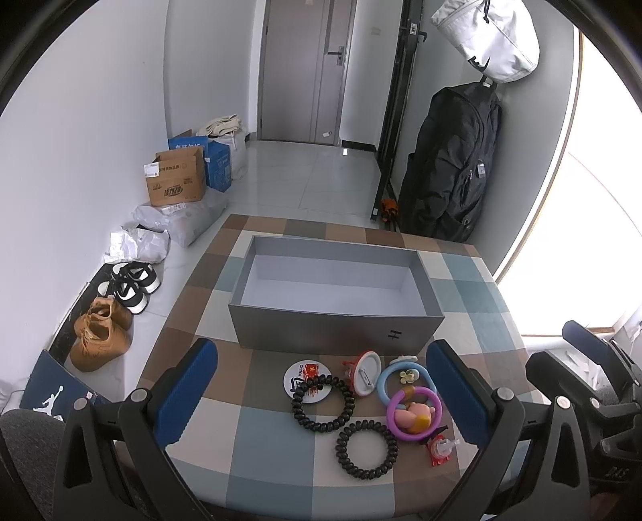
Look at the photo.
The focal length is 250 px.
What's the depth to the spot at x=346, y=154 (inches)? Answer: 84.2 in.
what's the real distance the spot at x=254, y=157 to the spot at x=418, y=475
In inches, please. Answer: 83.9 in.
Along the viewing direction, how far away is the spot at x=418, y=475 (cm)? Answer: 14.0 cm.
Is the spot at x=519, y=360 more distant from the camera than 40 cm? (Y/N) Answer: N.
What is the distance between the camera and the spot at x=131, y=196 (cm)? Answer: 82.8 cm.
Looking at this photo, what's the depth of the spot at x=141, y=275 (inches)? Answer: 27.4 in.
